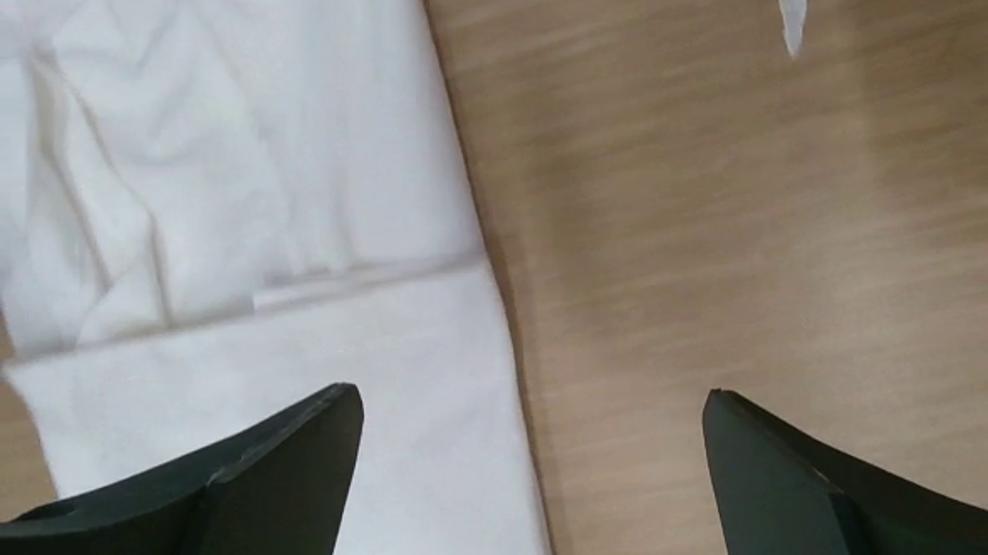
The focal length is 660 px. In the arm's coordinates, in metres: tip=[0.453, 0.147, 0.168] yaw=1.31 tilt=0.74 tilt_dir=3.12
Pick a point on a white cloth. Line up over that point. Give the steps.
White cloth: at (240, 232)
Going straight down, the gripper lands at: (602, 316)
Error right in the image ≈ -0.171 m
Error up in the image ≈ 0.035 m
Image right, in the arm's axes = (cos(yaw), sin(yaw)) = (cos(1.31), sin(1.31)) = (0.258, 0.966)
Image up, in the arm's axes = (-sin(yaw), cos(yaw)) = (-0.966, 0.258)
Move = error right · image right + error up · image up = -0.171 · (0.258, 0.966) + 0.035 · (-0.966, 0.258) = (-0.078, -0.156) m
Target = tip + move = (0.453, 0.147) + (-0.078, -0.156) = (0.375, -0.009) m
Length of the move = √((-0.078)² + (-0.156)²) = 0.174 m
Lined up before moving (within 0.02 m)? 0.174 ≥ 0.02, so no
